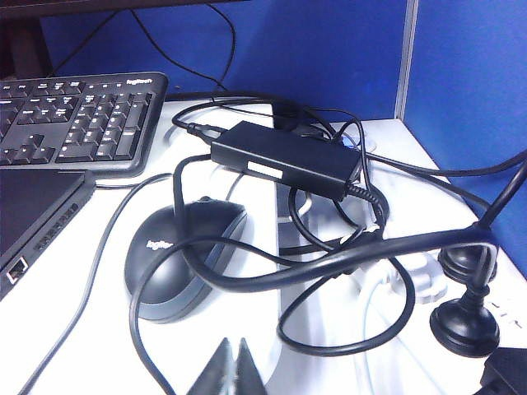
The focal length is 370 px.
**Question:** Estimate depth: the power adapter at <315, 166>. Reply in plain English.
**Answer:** About 32.1 centimetres from the camera.

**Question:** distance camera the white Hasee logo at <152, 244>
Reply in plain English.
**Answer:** Roughly 21.4 centimetres from the viewpoint.

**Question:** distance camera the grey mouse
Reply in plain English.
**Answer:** The grey mouse sits about 20.1 centimetres away.

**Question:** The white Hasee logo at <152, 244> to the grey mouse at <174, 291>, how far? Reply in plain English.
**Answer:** Just about 3.1 centimetres.

